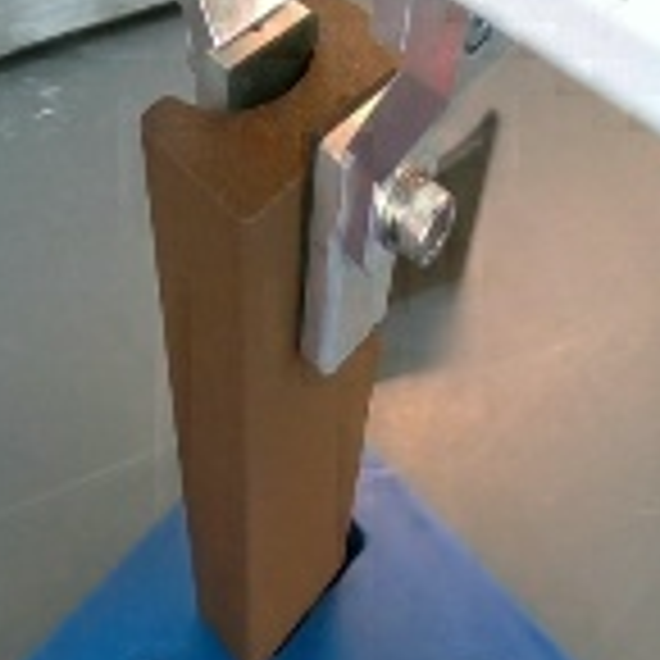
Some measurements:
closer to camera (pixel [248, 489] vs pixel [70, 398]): Pixel [248, 489]
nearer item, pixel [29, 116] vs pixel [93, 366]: Pixel [93, 366]
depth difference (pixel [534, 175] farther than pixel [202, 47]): 0.303 meters
